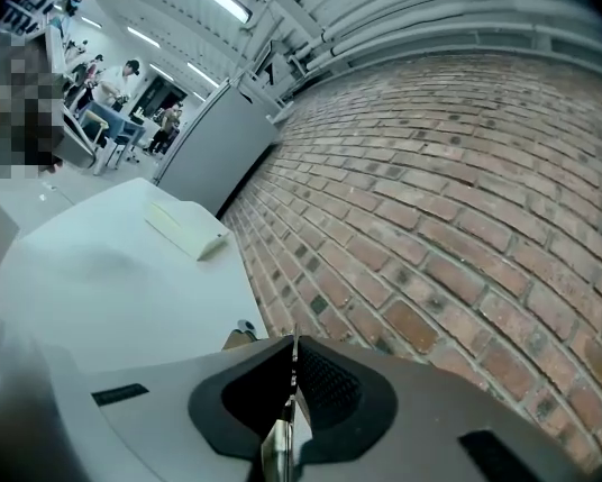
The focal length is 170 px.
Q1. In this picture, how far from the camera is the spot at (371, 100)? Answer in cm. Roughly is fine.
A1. 72 cm

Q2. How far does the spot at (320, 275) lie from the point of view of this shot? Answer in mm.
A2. 449 mm

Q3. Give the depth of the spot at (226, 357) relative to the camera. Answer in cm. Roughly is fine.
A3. 7 cm

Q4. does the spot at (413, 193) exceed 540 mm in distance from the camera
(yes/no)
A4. No

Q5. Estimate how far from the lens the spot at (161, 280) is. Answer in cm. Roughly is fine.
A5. 33 cm

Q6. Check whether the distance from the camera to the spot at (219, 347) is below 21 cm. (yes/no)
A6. No

